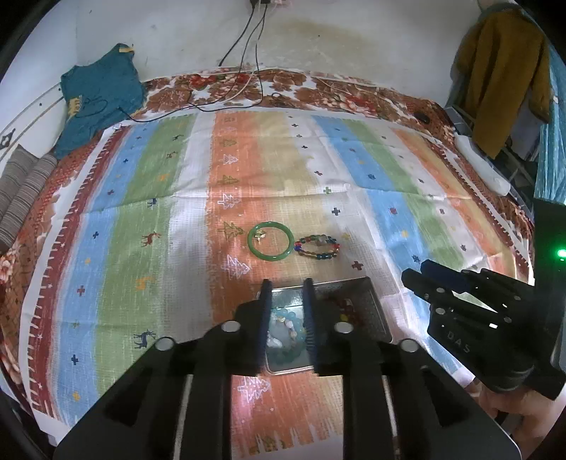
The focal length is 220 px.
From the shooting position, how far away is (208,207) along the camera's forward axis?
0.358m

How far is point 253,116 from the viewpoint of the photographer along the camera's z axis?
23.07 inches

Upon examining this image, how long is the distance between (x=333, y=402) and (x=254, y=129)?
1.991ft

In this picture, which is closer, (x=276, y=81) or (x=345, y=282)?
(x=345, y=282)

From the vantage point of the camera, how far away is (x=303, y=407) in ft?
0.633

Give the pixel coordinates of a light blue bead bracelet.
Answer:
(283, 318)

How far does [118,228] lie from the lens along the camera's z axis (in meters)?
0.302

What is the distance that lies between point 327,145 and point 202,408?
588 mm

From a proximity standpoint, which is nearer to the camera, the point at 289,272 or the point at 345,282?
the point at 345,282

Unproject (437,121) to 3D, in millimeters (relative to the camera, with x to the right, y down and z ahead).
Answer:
(789, -588, 829)

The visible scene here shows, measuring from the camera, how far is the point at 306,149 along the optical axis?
0.512 meters

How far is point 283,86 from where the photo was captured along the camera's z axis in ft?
2.449

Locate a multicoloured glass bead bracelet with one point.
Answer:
[317, 246]

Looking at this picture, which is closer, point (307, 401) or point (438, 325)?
point (438, 325)

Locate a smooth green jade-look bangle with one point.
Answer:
(271, 241)

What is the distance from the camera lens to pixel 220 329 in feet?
0.257

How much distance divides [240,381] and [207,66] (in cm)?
110.4

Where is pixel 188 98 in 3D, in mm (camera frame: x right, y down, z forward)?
(-363, -499, 632)

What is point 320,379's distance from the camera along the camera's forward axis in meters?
0.220

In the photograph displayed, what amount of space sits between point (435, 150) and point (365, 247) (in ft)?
2.365
